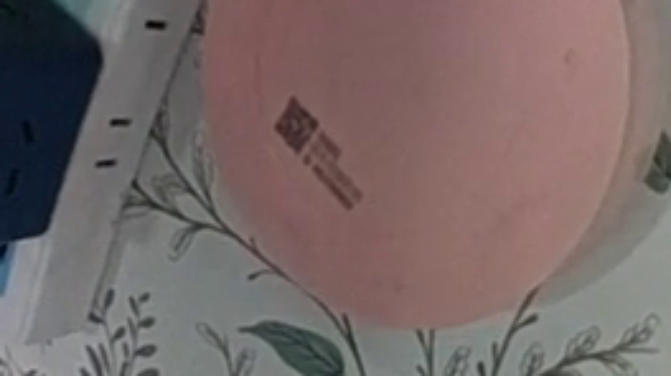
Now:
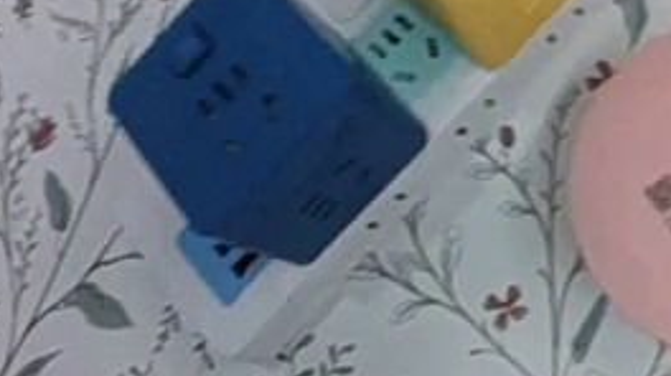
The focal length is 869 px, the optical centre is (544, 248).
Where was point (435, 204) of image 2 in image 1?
[175, 110]
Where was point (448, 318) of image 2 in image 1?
[220, 242]
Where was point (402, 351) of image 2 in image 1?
[189, 290]
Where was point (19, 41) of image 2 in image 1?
out of view
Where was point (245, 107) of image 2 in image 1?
out of view
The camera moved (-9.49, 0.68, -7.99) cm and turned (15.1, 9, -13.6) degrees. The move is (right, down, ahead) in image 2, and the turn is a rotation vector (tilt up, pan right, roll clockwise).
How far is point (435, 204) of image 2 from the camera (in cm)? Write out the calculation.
Match in image 1: (175, 110)
Lens distortion: too large to triangulate
Depth ≈ 29.3 cm
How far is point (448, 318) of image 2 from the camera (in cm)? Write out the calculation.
Match in image 1: (220, 242)
Lens distortion: too large to triangulate
Depth ≈ 28.5 cm
